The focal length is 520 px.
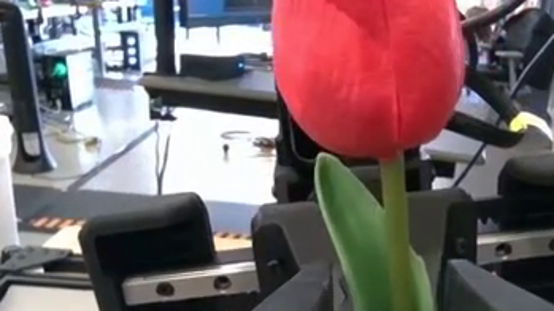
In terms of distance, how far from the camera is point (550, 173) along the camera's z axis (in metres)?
0.167

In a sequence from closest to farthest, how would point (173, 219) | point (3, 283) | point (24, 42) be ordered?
1. point (173, 219)
2. point (3, 283)
3. point (24, 42)

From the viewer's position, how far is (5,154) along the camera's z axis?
86.73 inches

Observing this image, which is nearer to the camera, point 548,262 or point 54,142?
point 548,262

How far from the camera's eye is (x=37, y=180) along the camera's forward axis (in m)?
3.176

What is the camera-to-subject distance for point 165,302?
190 millimetres

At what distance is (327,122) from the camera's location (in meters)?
0.087

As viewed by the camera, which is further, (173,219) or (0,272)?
(0,272)

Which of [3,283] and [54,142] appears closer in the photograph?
[3,283]

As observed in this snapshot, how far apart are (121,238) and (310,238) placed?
0.067 metres

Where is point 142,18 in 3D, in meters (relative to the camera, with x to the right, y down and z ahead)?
(-1.273, -1.308, 5.306)

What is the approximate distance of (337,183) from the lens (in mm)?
104

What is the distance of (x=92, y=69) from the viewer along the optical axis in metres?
5.175

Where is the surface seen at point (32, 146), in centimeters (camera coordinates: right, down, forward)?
(-149.8, -4.1, 341.7)

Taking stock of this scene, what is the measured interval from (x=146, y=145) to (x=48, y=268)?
3.276 metres

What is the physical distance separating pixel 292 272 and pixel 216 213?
8.767 ft

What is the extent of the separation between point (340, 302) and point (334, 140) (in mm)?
65

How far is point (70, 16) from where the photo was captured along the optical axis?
4966 mm

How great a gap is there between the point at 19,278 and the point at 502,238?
606 mm

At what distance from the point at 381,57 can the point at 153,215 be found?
0.377 feet

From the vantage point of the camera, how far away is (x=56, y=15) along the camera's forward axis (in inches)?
189.39

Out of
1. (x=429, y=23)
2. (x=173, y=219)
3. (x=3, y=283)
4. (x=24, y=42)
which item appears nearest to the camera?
(x=429, y=23)

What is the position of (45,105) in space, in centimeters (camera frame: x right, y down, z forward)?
(-182.0, -38.1, 440.2)
